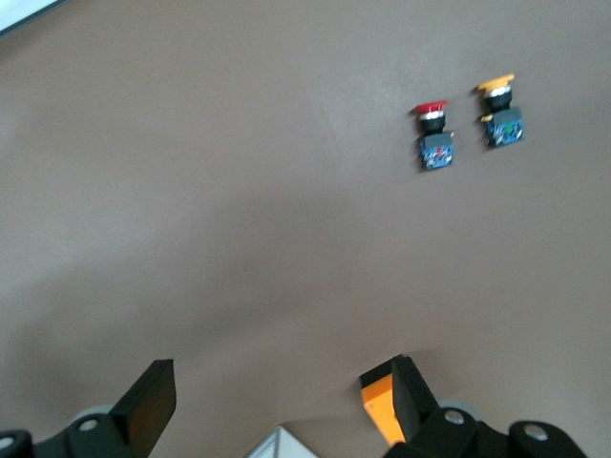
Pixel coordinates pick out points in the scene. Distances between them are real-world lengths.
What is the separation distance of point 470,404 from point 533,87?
1.436 feet

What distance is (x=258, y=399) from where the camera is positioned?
542 mm

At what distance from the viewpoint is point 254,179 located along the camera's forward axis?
18.91 inches

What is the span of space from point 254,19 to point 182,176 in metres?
0.21

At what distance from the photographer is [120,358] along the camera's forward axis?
536 mm

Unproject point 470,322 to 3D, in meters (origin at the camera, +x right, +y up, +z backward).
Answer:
(0.225, -0.128, -0.509)

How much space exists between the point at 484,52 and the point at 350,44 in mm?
162

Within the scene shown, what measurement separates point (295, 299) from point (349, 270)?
0.278 ft

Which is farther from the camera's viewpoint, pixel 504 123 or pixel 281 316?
pixel 281 316

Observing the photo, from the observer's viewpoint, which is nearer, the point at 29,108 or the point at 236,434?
the point at 29,108

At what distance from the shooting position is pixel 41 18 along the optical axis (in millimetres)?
450

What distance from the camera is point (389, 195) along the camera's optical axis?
478 millimetres

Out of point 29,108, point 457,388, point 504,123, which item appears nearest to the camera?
point 504,123

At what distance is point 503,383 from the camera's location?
1.725 feet

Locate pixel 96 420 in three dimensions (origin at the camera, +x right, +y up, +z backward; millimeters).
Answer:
(-61, -55, -105)

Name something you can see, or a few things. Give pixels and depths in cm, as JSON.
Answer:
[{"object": "orange box", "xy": [382, 409], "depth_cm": 46.8}, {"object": "orange-capped button", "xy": [499, 113], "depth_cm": 43.1}, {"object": "red-capped button", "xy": [434, 134], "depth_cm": 44.3}]

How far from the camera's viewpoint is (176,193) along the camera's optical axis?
48.7 centimetres

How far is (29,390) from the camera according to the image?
0.55m
